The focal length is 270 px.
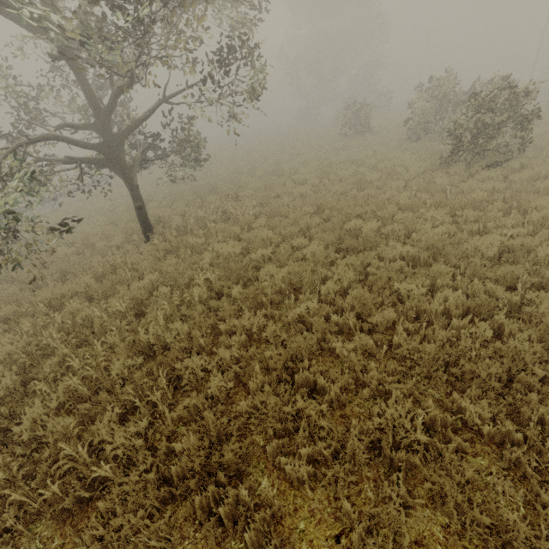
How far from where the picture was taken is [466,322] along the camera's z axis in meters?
4.38

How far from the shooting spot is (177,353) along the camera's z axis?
4.68m

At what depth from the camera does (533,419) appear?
3205 mm

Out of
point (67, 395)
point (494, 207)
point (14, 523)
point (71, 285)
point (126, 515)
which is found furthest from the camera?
point (71, 285)

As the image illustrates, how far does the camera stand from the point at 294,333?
534 cm

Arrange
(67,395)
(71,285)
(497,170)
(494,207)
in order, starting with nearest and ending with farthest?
1. (67,395)
2. (494,207)
3. (71,285)
4. (497,170)

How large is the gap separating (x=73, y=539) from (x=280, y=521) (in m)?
2.45

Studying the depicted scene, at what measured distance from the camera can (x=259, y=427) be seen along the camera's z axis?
3436mm

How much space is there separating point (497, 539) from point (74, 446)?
4673 mm

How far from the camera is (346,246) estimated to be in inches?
293

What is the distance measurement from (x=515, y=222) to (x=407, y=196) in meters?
3.44

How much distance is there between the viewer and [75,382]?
4691 mm

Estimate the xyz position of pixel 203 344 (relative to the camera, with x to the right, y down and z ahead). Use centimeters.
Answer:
(-134, 132, 519)

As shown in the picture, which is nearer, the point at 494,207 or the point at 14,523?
the point at 14,523

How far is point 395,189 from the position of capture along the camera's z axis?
10.1 metres

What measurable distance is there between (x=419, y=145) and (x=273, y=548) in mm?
17024

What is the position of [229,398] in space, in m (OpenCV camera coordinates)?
(-0.72, 1.98, 4.38)

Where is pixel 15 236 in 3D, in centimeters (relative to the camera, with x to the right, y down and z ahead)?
(-656, -97, 696)

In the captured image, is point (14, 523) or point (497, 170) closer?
point (14, 523)

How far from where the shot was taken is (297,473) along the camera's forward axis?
3.14 meters

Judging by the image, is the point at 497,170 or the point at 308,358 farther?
the point at 497,170

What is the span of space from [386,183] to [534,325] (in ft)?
26.7
